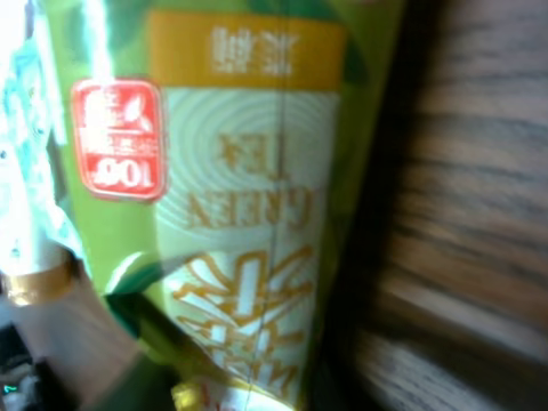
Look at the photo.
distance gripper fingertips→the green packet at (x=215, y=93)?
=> roughly 6.5 centimeters
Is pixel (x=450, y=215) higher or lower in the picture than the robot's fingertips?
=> higher
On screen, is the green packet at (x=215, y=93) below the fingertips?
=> no
